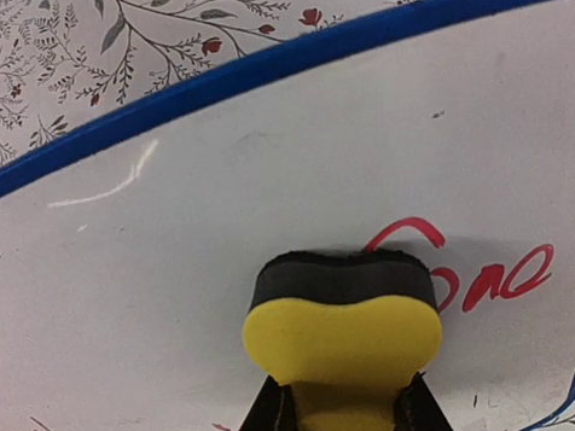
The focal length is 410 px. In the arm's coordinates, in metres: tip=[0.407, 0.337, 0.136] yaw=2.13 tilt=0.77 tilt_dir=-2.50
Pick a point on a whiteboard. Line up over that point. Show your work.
Whiteboard: at (475, 133)
Spot straight below the gripper: (344, 375)
Error right in the image ≈ 0.030 m
Error up in the image ≈ 0.050 m
Image right, in the arm's axes = (cos(yaw), sin(yaw)) = (cos(2.13), sin(2.13)) = (-0.531, 0.848)
Image up, in the arm's axes = (-sin(yaw), cos(yaw)) = (-0.848, -0.531)
Move = error right * image right + error up * image up = 0.030 * (-0.531, 0.848) + 0.050 * (-0.848, -0.531) = (-0.058, -0.001) m
Target = tip + move = (0.407, 0.337) + (-0.058, -0.001) = (0.349, 0.336) m
Length of the move = sqrt((-0.058)^2 + (-0.001)^2) = 0.058 m
Already lined up (within 0.02 m)? 0.058 >= 0.02, so no
